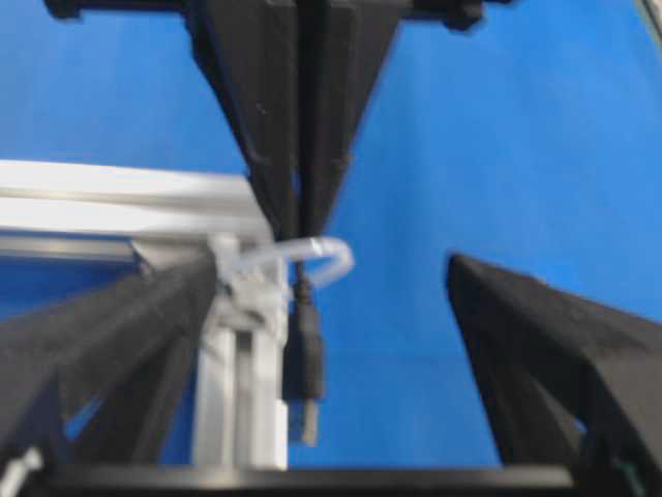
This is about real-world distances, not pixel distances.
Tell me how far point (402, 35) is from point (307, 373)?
0.251 meters

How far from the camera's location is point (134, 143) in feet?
0.997

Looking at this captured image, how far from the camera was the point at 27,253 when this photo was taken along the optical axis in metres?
0.257

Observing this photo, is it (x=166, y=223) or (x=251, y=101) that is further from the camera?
(x=166, y=223)

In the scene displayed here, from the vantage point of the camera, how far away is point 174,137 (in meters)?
0.310

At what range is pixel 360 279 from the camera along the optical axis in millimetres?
283

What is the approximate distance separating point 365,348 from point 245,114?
122 mm

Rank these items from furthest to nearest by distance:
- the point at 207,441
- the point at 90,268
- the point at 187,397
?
the point at 90,268, the point at 187,397, the point at 207,441

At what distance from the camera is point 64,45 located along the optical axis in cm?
33.1

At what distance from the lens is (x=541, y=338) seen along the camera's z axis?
100 millimetres

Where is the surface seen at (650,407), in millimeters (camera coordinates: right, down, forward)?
(39, 19, 76)

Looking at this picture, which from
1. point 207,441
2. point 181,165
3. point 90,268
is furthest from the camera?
point 181,165

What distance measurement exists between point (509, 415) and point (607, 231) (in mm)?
226

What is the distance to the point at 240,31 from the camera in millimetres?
169

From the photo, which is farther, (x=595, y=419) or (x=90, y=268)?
(x=90, y=268)

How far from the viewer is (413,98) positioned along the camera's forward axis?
350 millimetres

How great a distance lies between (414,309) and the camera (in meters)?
0.279

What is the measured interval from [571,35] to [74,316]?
1.257ft

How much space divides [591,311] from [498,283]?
2.2 centimetres

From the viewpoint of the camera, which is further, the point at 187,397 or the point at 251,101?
the point at 187,397

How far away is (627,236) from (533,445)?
0.771 ft

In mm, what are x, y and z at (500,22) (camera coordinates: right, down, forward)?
(109, -134, 398)

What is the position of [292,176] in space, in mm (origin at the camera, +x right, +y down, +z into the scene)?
(-8, -20, 193)
